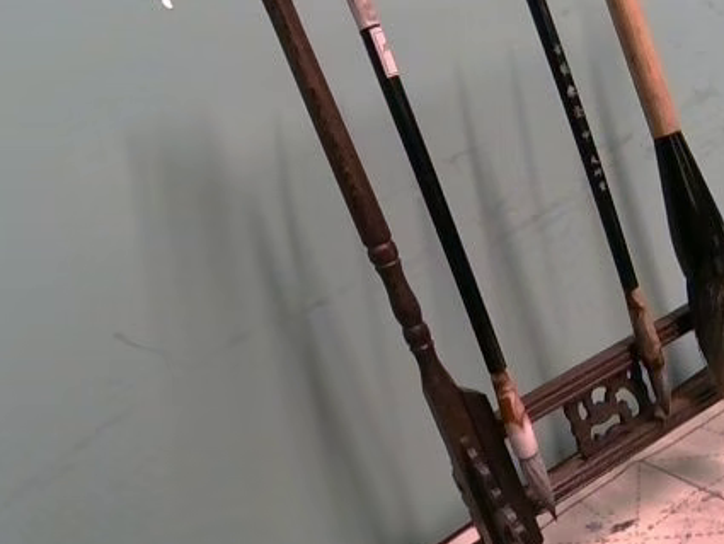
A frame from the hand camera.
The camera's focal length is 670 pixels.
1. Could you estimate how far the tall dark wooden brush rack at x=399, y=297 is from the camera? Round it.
The camera's distance to the tall dark wooden brush rack at x=399, y=297 comes out to 0.27 meters.
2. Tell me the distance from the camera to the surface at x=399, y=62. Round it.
From where the picture was taken, the surface at x=399, y=62 is about 0.37 meters away.
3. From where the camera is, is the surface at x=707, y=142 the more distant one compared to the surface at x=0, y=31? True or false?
True.
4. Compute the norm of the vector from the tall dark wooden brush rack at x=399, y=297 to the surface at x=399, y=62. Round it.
The estimated distance from the surface at x=399, y=62 to the tall dark wooden brush rack at x=399, y=297 is 0.16 meters.
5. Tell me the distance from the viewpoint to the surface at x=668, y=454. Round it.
The surface at x=668, y=454 sits 0.35 meters from the camera.
